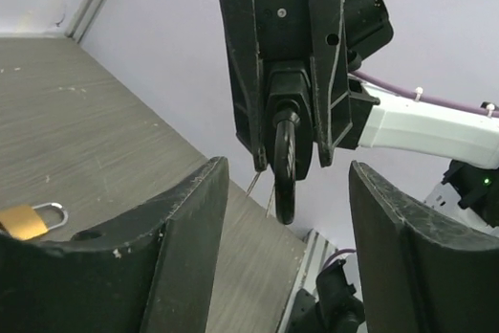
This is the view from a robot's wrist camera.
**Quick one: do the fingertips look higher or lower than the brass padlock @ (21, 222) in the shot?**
Higher

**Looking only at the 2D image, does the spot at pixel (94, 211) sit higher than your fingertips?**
No

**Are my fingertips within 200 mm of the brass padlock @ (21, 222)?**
No

